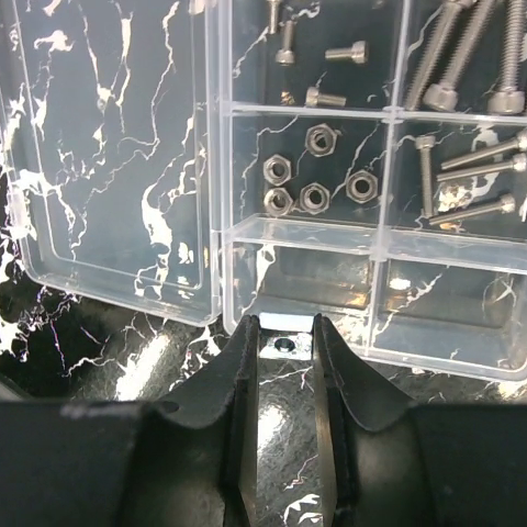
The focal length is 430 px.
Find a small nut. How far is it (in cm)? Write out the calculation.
Location: (278, 167)
Endpoints: (267, 160), (288, 180)
Span in pixels = sqrt((288 - 267)**2 + (180 - 160)**2) = 29 px
Physical span ~ 1.4 cm
Depth = focal length * physical span / span in pixels = 430 * 1.4 / 29 = 20.8 cm
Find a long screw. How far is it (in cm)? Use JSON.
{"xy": [504, 205], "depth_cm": 18.3}
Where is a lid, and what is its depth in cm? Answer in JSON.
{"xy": [99, 81], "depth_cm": 21.5}
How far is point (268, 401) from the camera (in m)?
0.25
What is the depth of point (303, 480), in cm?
26.6
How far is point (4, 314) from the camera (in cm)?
28.6
